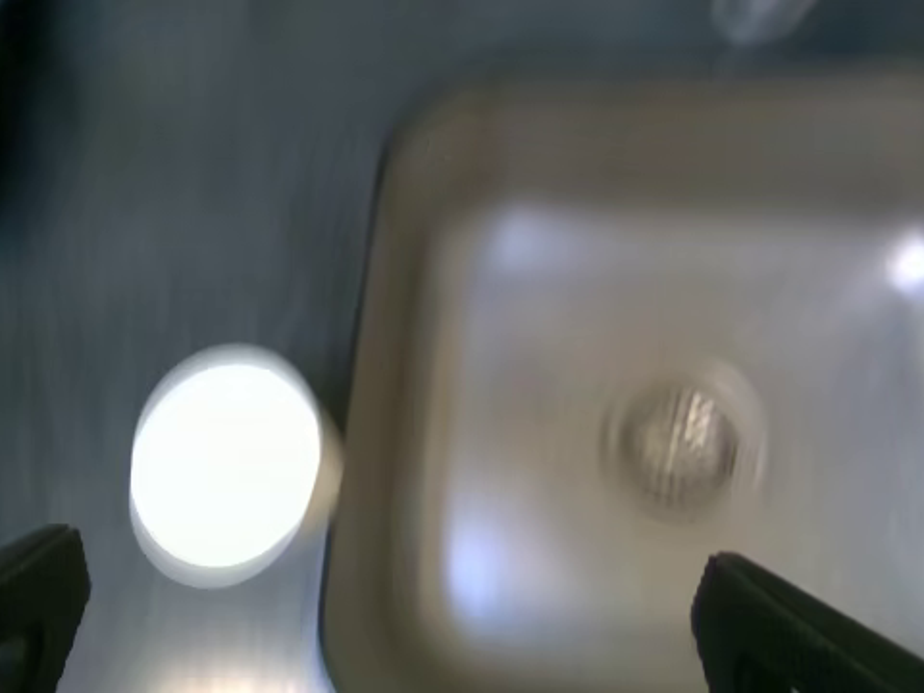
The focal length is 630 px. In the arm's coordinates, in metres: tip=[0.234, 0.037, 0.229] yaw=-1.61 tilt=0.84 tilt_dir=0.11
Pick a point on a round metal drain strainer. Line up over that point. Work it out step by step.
Round metal drain strainer: at (676, 436)
Spot straight below the gripper: (470, 575)
Error right in the image ≈ 0.111 m
Error up in the image ≈ 0.074 m
Image right, in the arm's axes = (cos(yaw), sin(yaw)) = (cos(-1.61), sin(-1.61)) = (-0.039, -0.999)
Image up, in the arm's axes = (-sin(yaw), cos(yaw)) = (0.999, -0.039)
Move = error right × image right + error up × image up = 0.111 × (-0.039, -0.999) + 0.074 × (0.999, -0.039) = (0.070, -0.114) m
Goal = tip + move = (0.234, 0.037) + (0.070, -0.114) = (0.304, -0.077) m
Distance to move = √(0.070² + (-0.114)²) = 0.134 m
Lined up before the move (within 0.02 m)? 0.134 ≥ 0.02, so no
